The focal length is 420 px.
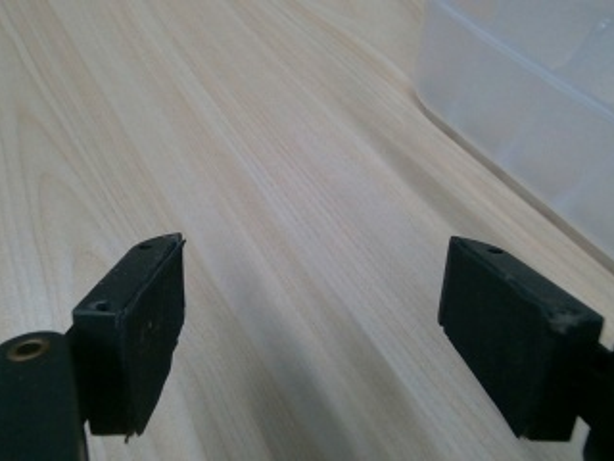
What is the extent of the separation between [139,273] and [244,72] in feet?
0.48

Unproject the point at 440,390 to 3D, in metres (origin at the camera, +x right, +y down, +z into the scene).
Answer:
(0.040, 0.048, 0.129)

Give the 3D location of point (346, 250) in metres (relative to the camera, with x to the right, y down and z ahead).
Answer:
(0.014, 0.007, 0.151)

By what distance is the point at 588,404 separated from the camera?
6.9cm

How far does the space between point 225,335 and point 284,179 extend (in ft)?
0.21

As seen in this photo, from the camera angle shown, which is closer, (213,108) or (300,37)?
(213,108)

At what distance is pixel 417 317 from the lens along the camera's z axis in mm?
140

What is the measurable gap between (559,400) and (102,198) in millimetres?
156

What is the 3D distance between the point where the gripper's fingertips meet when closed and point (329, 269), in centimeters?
3.6

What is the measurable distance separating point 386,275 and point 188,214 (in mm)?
76

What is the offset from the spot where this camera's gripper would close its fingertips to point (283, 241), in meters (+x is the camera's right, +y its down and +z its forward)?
(-0.008, -0.003, 0.040)

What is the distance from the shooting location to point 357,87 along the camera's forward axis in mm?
192

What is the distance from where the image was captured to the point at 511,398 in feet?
0.25

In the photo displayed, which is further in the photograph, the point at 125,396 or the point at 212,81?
the point at 212,81

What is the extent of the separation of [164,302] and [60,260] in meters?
0.09

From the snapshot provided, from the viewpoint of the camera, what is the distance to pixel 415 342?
136 mm

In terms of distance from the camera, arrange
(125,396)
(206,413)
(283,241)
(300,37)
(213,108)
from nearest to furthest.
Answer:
(125,396) < (206,413) < (283,241) < (213,108) < (300,37)

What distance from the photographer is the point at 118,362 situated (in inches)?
2.48

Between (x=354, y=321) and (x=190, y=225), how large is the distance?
0.07m

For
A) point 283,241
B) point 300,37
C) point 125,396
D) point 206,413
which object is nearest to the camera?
point 125,396

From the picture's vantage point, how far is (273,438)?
0.396 ft

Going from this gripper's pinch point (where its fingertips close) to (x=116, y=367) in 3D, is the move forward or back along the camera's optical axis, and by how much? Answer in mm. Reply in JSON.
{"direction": "back", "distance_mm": 49}

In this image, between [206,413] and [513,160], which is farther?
[513,160]

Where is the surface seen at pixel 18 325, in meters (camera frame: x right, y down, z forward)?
(-0.099, 0.033, 0.134)

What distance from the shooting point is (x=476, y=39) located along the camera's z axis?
0.442 feet

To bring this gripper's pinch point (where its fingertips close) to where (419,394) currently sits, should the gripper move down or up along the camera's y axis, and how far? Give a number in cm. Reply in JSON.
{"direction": "down", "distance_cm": 4.3}

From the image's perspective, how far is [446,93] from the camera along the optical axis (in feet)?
0.53
